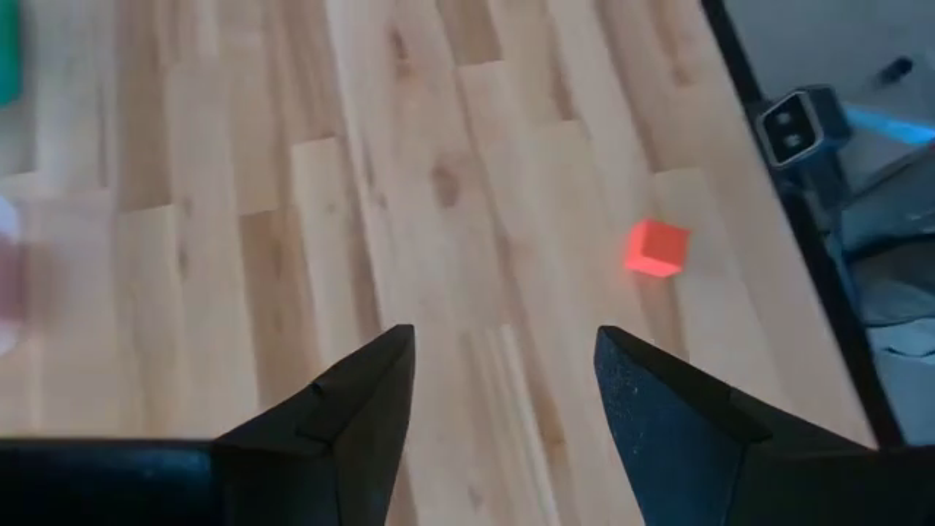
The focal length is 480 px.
From the tips of the fingers, how far is it to the red-orange bar block?
1) 24 cm 2) 34 cm
Answer: 1
